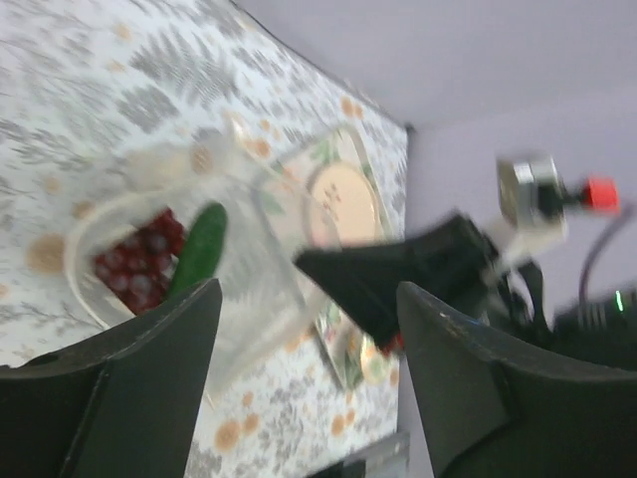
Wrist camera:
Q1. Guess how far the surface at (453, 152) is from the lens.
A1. ~93.1 cm.

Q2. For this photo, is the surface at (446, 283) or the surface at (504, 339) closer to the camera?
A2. The surface at (504, 339).

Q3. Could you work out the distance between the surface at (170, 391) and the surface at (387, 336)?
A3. ~18.7 cm.

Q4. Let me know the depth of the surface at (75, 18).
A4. ~40.0 cm.

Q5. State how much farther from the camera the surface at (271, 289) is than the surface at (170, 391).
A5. ~50.2 cm.

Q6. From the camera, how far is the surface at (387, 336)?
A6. ~26.2 cm.

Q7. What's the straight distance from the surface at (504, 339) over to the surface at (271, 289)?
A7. ~52.4 cm.

